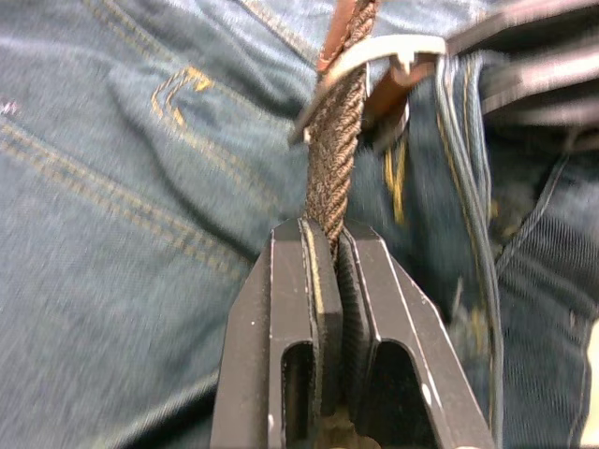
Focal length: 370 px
<question>Tell me how far into the scene pixel (20, 50) sits, measured from the camera.</question>
<answer>About 180 mm from the camera.</answer>
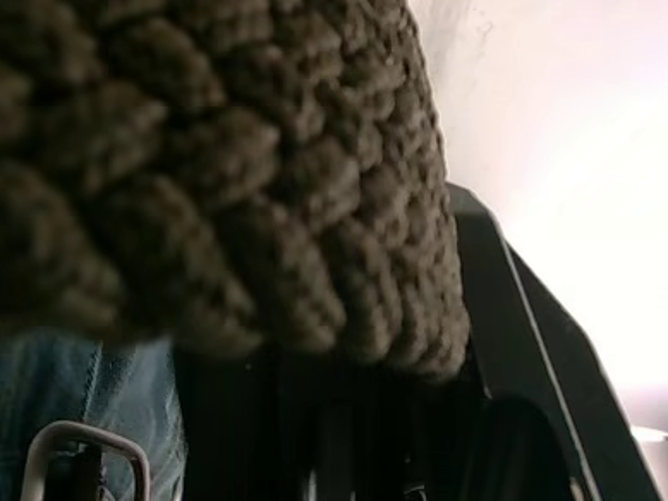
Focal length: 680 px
<question>Tell me how far into the scene pixel (600, 419) sits, measured from the camera.</question>
<answer>About 62 mm from the camera.</answer>
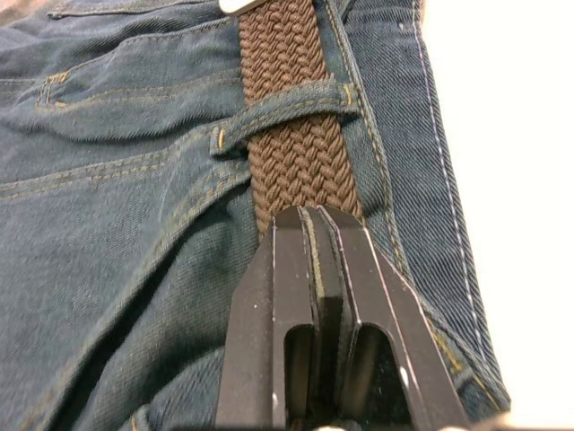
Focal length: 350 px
<question>Tell me how far into the scene pixel (534, 149) sits, measured from the camera.</question>
<answer>About 110 mm from the camera.</answer>
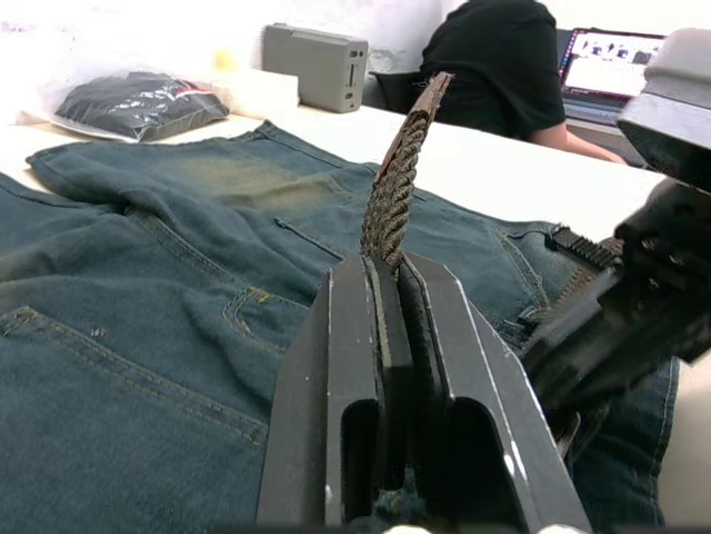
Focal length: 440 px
<question>Tell me how far into the scene pixel (132, 358) sits, measured from the camera.</question>
<answer>About 209 mm from the camera.</answer>
